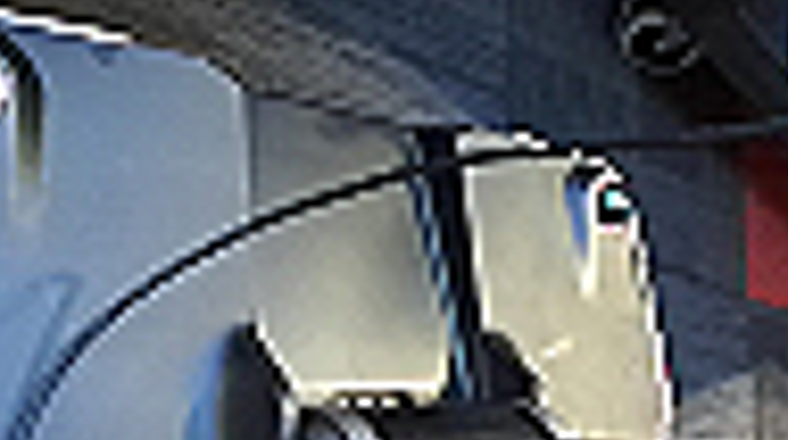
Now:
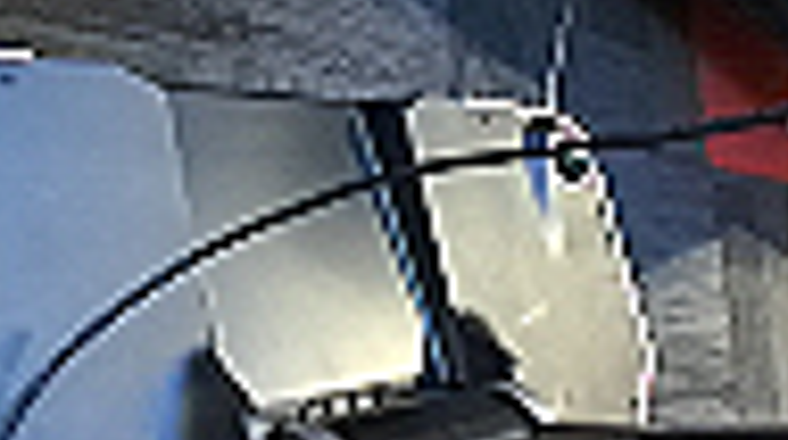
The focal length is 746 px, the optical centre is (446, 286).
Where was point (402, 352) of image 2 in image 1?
[429, 365]
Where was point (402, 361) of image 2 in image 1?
[429, 373]
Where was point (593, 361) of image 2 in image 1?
[613, 400]
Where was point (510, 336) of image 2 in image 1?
[534, 361]
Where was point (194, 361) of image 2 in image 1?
[236, 336]
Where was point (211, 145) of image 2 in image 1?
[278, 145]
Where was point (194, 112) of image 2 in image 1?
[268, 116]
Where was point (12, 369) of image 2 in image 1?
[67, 315]
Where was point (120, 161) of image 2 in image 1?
[193, 145]
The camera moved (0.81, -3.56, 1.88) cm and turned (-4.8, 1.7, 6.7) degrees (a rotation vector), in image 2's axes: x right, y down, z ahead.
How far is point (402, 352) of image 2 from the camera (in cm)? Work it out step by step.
In image 1: (429, 365)
Lens distortion: small
Without the rotation = (429, 365) rotated by (4.8, -1.7, -6.7) degrees = (413, 305)
Disparity in y = 305 - 352 = -47 px
Pixels from centre = 305 - 286 = 19 px
Depth = (focal length × move down - pixels from centre × move ahead) / disparity = (746 × (-3.56) - 19 × 1.88) / (-47) = (-2655.76 - 35.72) / (-47) = -2691.48 / (-47) = 57.3 cm
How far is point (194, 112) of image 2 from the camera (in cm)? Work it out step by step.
In image 1: (268, 116)
Lens distortion: small
Without the rotation = (268, 116) rotated by (4.8, -1.7, -6.7) degrees = (217, 71)
Disparity in y = 71 - 112 = -41 px
Pixels from centre = 71 - 286 = -215 px
Depth = (focal length × move down - pixels from centre × move ahead) / disparity = (746 × (-3.56) - (-215) × 1.88) / (-41) = (-2655.76 - (-404.2)) / (-41) = -2251.56 / (-41) = 54.9 cm
